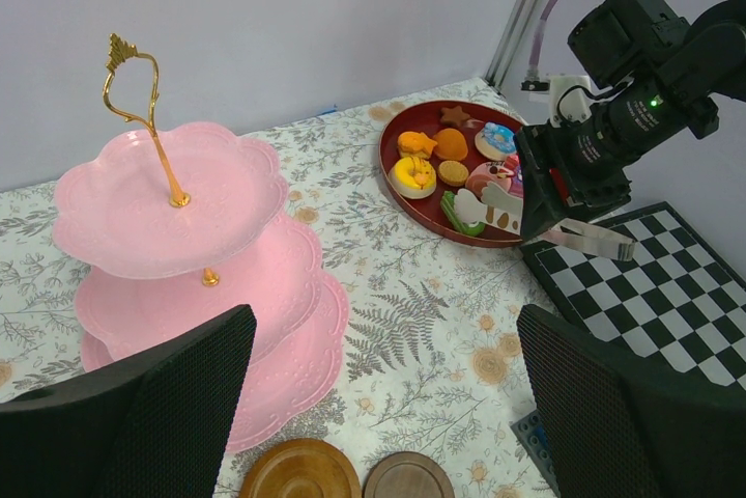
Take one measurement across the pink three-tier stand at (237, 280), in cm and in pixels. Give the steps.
Real size ≈ 29.1 cm
Opposite edges: (60, 180), (342, 339)
Size in the image = √((342 − 60)² + (339 − 180)²) = 324 px
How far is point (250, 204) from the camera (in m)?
0.324
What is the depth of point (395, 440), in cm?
45.2
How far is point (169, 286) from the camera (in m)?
0.384
